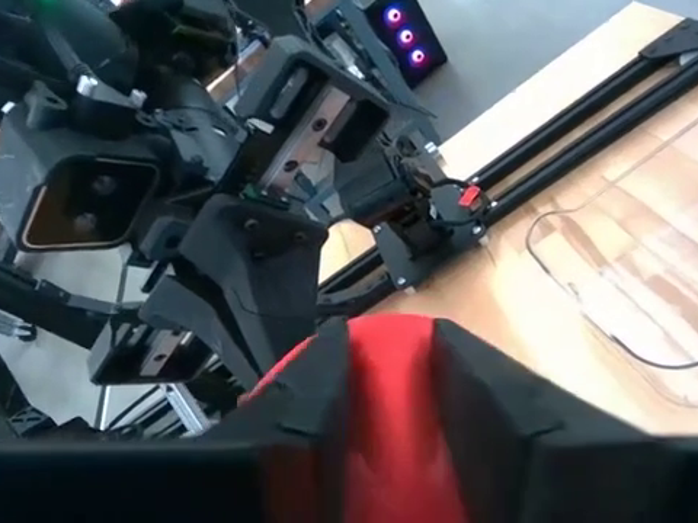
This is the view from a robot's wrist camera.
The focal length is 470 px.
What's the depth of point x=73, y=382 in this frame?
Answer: 2.727 meters
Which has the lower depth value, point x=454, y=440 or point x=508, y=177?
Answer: point x=454, y=440
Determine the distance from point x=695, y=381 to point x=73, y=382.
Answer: 3.075 meters
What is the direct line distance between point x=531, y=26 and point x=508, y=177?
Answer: 1.945 meters
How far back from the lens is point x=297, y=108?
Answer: 0.175 meters
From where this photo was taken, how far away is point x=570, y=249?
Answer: 0.484 meters
